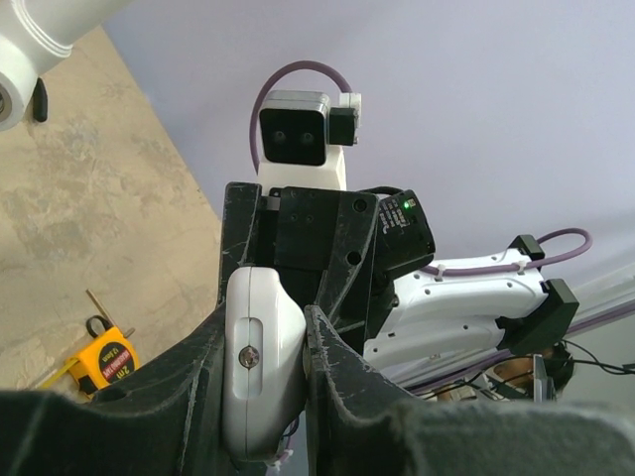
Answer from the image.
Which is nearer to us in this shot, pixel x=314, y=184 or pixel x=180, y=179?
pixel x=314, y=184

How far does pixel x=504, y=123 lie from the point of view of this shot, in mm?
approx. 713 mm

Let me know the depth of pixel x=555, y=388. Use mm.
approx. 708 mm

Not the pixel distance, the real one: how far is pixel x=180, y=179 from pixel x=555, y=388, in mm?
approx. 698 mm

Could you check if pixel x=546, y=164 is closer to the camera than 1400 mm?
yes

